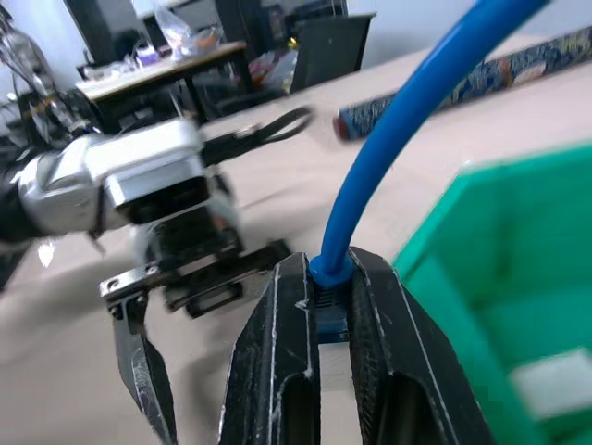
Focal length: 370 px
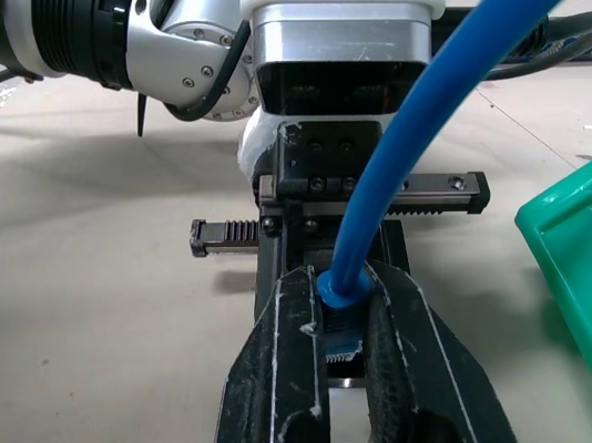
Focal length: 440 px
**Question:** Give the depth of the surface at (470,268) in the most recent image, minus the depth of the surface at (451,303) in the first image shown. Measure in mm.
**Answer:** 40 mm

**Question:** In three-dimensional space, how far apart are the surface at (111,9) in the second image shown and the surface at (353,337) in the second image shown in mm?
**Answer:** About 172 mm

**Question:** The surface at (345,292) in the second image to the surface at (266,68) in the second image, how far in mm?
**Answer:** About 58 mm

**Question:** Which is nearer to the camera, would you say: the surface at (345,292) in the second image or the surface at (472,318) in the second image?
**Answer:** The surface at (345,292) in the second image

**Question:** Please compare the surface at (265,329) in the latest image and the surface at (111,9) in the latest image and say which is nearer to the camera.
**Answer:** The surface at (265,329) in the latest image

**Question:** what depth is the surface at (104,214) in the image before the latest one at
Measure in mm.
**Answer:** About 251 mm

